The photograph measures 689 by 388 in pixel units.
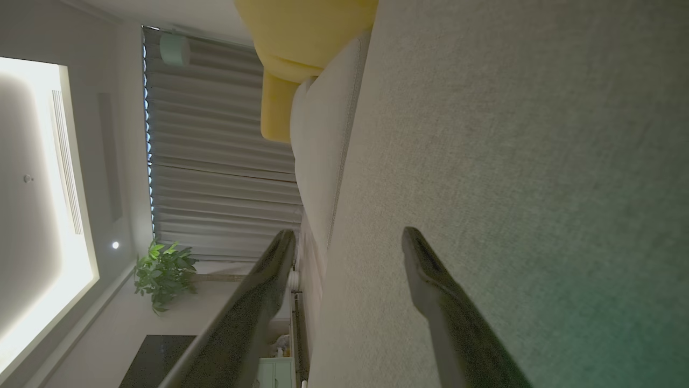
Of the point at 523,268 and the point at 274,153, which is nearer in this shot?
the point at 523,268

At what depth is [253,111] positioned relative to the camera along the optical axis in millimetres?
3419

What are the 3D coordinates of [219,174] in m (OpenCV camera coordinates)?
(-1.711, -0.556, 3.610)

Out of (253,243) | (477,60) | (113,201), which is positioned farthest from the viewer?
(253,243)

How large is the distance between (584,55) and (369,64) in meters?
0.277

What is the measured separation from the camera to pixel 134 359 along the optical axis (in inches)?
94.53

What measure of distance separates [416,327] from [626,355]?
4.05 inches

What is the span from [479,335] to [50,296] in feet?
12.057

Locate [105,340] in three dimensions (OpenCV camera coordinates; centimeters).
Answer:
(-236.3, 123.3, 252.1)

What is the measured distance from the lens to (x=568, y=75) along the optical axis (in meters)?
0.095

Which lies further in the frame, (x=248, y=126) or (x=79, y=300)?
(x=248, y=126)

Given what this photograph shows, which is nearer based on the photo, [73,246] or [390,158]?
[390,158]

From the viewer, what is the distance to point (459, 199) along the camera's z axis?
0.140 m

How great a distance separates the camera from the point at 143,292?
310.3 centimetres

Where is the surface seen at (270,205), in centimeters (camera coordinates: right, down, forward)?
(-109.7, -14.8, 391.8)

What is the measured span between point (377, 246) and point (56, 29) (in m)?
3.398

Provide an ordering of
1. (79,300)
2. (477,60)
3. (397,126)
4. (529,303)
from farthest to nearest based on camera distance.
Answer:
(79,300)
(397,126)
(477,60)
(529,303)

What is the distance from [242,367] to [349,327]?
0.742 ft

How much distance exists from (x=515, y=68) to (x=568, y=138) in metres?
0.043

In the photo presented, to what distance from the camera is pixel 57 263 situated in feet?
7.895

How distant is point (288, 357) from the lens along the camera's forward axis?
7.872ft

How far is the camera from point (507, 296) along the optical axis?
0.112m

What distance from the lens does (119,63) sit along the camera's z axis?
2.875m
